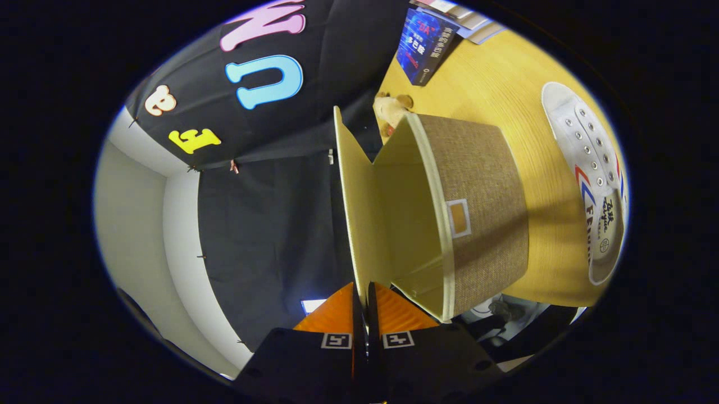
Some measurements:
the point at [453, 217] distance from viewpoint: 0.164 metres
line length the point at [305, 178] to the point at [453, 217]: 1.064 metres
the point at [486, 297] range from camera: 0.164 metres
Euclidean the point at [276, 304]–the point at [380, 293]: 1.184 metres
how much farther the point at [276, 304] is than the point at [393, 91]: 0.399 metres
